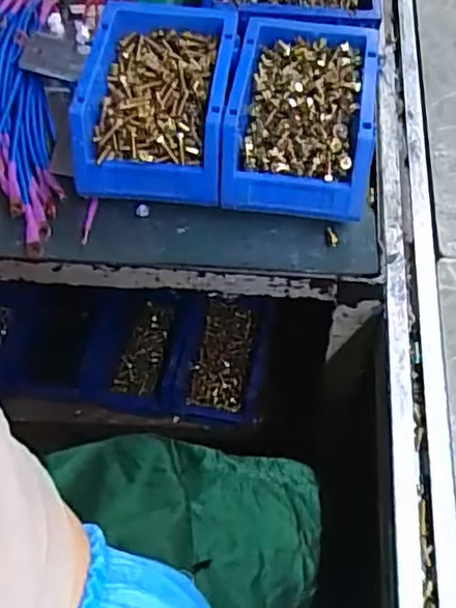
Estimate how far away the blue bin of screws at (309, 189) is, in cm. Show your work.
Edge pixels: (299, 22), (299, 216)
Real span ≈ 15.1 cm
Apparent span = 216 - 22 = 194 px
Focal length ≈ 640 px
Depth = focal length × real span / apparent span = 640 × 15.1 / 194 = 49.8 cm
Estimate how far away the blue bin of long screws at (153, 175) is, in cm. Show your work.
Edge pixels: (153, 3), (153, 201)
Real span ≈ 15.6 cm
Apparent span = 201 - 3 = 198 px
Depth = focal length × real span / apparent span = 640 × 15.6 / 198 = 50.4 cm
